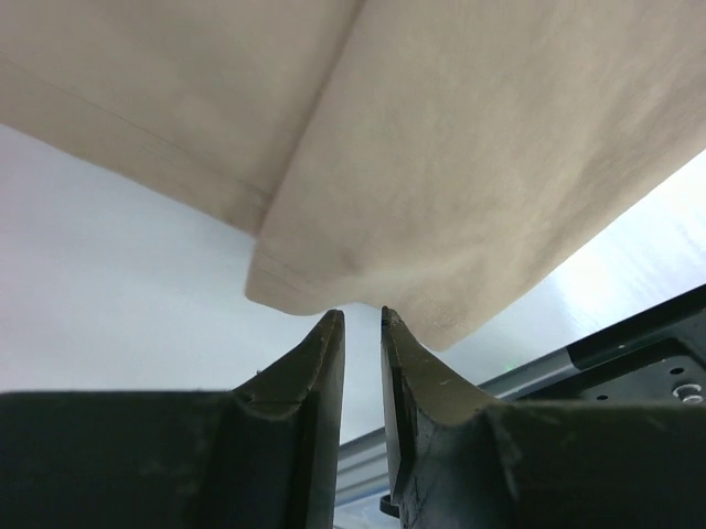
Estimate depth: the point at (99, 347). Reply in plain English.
25 centimetres from the camera.
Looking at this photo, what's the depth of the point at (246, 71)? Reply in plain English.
Roughly 13 centimetres.
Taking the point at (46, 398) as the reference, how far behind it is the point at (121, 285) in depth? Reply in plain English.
Looks like 18 centimetres.
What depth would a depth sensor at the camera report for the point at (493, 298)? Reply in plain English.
Roughly 18 centimetres from the viewpoint.
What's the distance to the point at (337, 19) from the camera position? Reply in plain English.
Close to 12 centimetres.
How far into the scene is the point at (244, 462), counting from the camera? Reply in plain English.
Maybe 4 centimetres.
